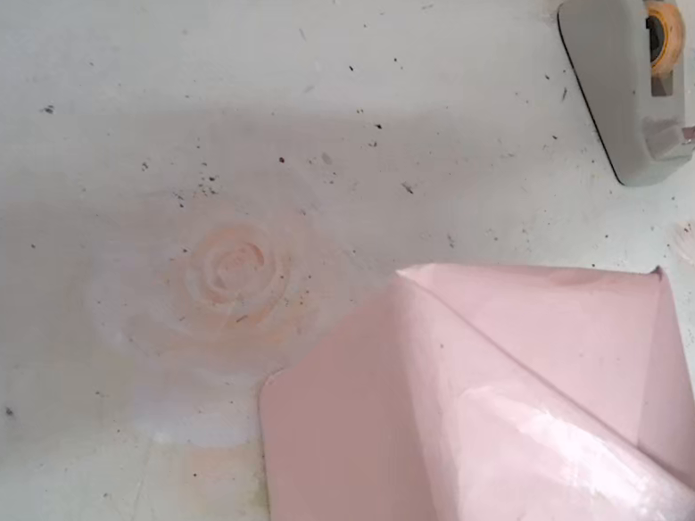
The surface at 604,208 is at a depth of 335 millimetres.
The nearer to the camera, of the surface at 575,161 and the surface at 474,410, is the surface at 474,410.
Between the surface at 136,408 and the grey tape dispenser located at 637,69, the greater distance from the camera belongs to the grey tape dispenser located at 637,69.
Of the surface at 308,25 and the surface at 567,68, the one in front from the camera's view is the surface at 308,25.
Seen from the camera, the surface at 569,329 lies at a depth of 127 millimetres.
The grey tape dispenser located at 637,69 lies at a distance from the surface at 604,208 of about 78 millimetres.
